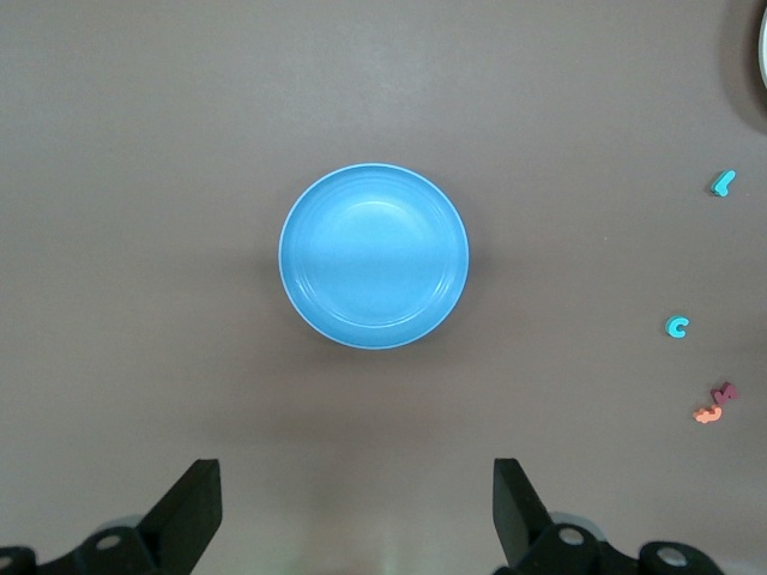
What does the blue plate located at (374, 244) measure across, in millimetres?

196 millimetres

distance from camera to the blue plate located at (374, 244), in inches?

19.6 inches

